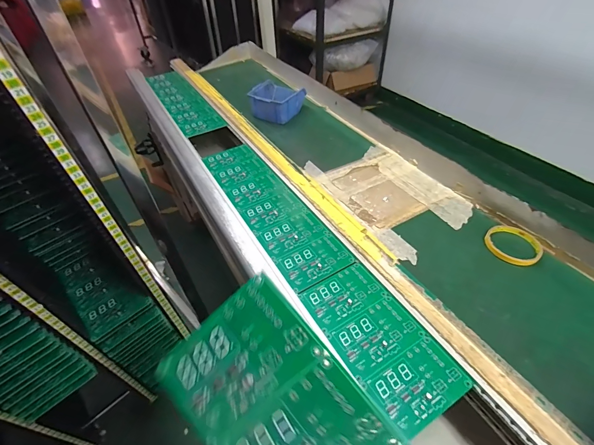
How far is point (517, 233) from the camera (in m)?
0.53
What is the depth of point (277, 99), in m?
0.87
